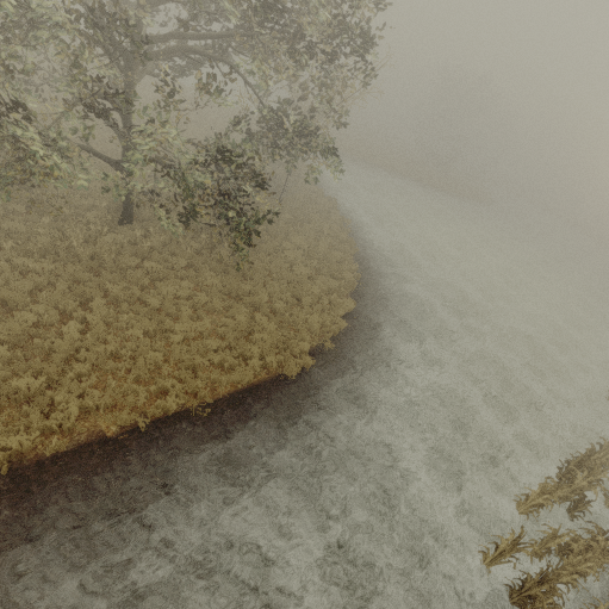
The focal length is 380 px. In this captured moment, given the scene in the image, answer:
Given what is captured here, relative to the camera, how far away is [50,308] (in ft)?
36.6

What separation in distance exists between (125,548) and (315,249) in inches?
608

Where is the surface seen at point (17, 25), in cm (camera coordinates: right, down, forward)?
(-677, -656, 979)

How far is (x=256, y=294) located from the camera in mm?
15258

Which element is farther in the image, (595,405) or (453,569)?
(595,405)

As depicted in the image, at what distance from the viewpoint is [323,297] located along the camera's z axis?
54.5 ft

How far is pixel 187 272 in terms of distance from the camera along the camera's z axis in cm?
1497

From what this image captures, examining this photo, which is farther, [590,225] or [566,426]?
[590,225]

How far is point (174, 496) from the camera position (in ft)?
27.9

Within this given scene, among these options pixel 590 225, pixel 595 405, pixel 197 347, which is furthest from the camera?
pixel 590 225

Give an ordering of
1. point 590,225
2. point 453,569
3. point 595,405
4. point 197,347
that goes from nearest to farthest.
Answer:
point 453,569 < point 197,347 < point 595,405 < point 590,225

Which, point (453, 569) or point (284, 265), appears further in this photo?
point (284, 265)

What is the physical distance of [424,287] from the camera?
22258 mm

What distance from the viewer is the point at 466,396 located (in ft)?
49.7

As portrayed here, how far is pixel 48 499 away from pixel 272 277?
37.3 ft

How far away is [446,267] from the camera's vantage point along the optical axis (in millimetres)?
26522

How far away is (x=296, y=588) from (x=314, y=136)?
46.9 ft

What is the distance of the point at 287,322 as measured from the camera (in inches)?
582

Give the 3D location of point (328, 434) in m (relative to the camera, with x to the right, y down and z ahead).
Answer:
(0.73, 3.92, 11.24)
